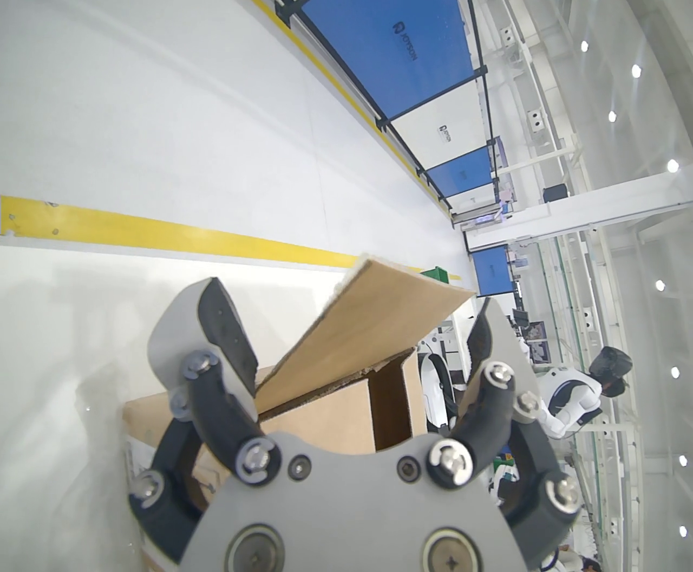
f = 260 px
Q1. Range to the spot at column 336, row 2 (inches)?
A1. roughly 63.1 in

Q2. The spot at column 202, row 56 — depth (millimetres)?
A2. roughly 1082 mm

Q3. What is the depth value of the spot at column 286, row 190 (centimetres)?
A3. roughly 141.4 cm

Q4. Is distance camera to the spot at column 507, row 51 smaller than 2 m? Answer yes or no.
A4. no

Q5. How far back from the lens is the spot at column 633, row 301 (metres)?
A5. roughly 4.720 m

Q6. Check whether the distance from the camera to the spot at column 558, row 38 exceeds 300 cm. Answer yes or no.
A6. yes

